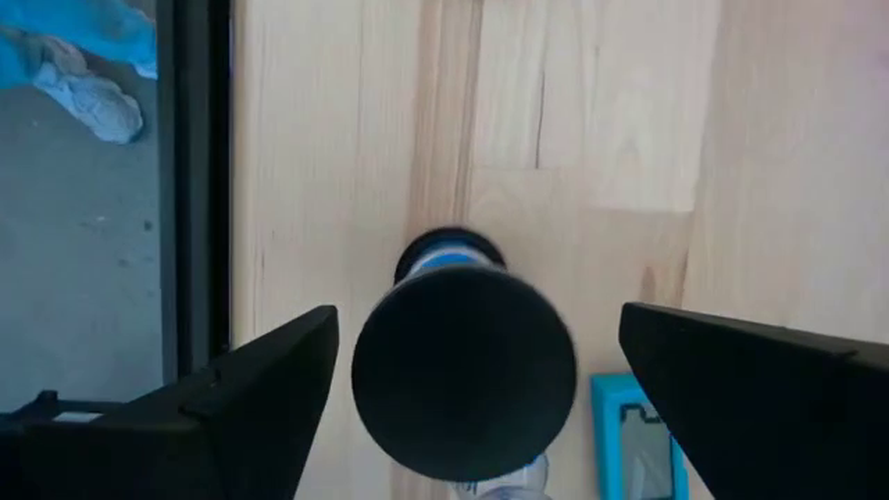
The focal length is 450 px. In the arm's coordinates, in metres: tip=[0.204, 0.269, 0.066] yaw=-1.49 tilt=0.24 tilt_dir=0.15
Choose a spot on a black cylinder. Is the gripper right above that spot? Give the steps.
Black cylinder: at (463, 364)
Spot straight below the gripper: (488, 327)
Error right in the picture: about -0.007 m
Error up in the picture: about -0.001 m
Picture right, in the arm's axes = (cos(yaw), sin(yaw)) = (cos(-1.49), sin(-1.49)) = (0.081, -0.997)
Picture up, in the arm's axes = (-sin(yaw), cos(yaw)) = (0.997, 0.081)
Move = error right * picture right + error up * picture up = -0.007 * (0.081, -0.997) + (-0.001) * (0.997, 0.081) = (-0.002, 0.007) m
Target = tip + move = (0.204, 0.269) + (-0.002, 0.007) = (0.202, 0.276) m
Distance to move = sqrt((-0.002)^2 + 0.007^2) = 0.007 m
Lined up (within 0.02 m)? 0.007 < 0.02, so yes
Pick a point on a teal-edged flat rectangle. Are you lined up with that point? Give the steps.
Teal-edged flat rectangle: at (632, 445)
Spot straight below the gripper: (488, 327)
Error right in the picture: about 0.067 m
Error up in the picture: about -0.071 m
Picture right, in the arm's axes = (cos(yaw), sin(yaw)) = (cos(-1.49), sin(-1.49)) = (0.081, -0.997)
Picture up, in the arm's axes = (-sin(yaw), cos(yaw)) = (0.997, 0.081)
Move = error right * picture right + error up * picture up = 0.067 * (0.081, -0.997) + (-0.071) * (0.997, 0.081) = (-0.065, -0.073) m
Target = tip + move = (0.204, 0.269) + (-0.065, -0.073) = (0.139, 0.196) m
Distance to move = sqrt((-0.065)^2 + (-0.073)^2) = 0.098 m
Lined up (within 0.02 m)? 0.098 >= 0.02, so no
